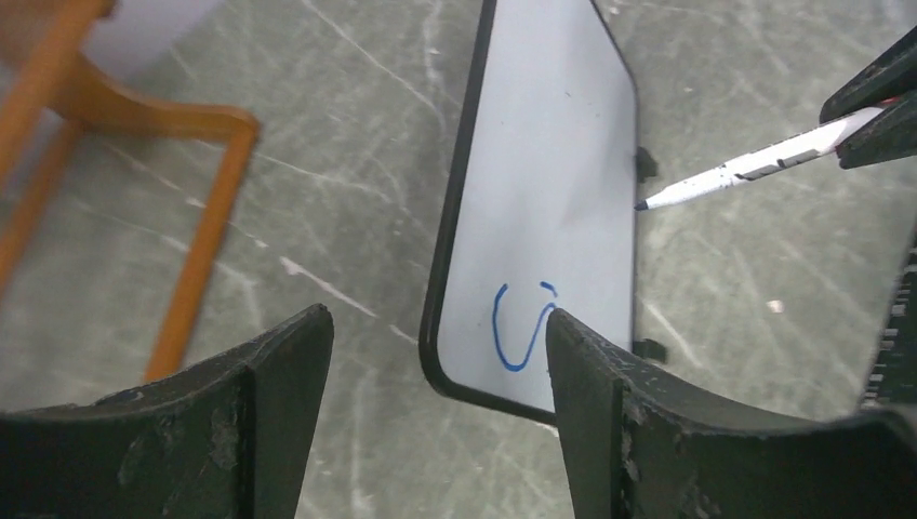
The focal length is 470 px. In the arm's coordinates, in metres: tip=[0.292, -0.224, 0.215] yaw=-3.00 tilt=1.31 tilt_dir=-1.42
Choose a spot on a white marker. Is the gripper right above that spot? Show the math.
White marker: at (807, 146)
Where the gripper would land: (441, 333)
Gap right in the picture ~ 0.122 m
Gap up in the picture ~ 0.054 m
Picture right, in the arm's axes = (cos(yaw), sin(yaw)) = (cos(-3.00), sin(-3.00)) = (-0.990, -0.141)
Picture up, in the arm's axes = (-sin(yaw), cos(yaw)) = (0.141, -0.990)
Move = gap right * picture right + gap up * picture up = 0.122 * (-0.990, -0.141) + 0.054 * (0.141, -0.990) = (-0.113, -0.071) m
Goal = tip + move = (0.292, -0.224) + (-0.113, -0.071) = (0.179, -0.295) m
Length of the move = sqrt((-0.113)**2 + (-0.071)**2) = 0.133 m
Lined up (within 0.02 m)? 0.133 >= 0.02, so no
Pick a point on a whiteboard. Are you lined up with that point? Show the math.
Whiteboard: at (533, 256)
Where the gripper would land: (441, 333)
Gap right in the picture ~ 0.041 m
Gap up in the picture ~ 0.051 m
Picture right, in the arm's axes = (cos(yaw), sin(yaw)) = (cos(-3.00), sin(-3.00)) = (-0.990, -0.141)
Picture up, in the arm's axes = (-sin(yaw), cos(yaw)) = (0.141, -0.990)
Move = gap right * picture right + gap up * picture up = 0.041 * (-0.990, -0.141) + 0.051 * (0.141, -0.990) = (-0.033, -0.056) m
Goal = tip + move = (0.292, -0.224) + (-0.033, -0.056) = (0.259, -0.280) m
Length of the move = sqrt((-0.033)**2 + (-0.056)**2) = 0.065 m
Lined up (within 0.02 m)? 0.065 >= 0.02, so no
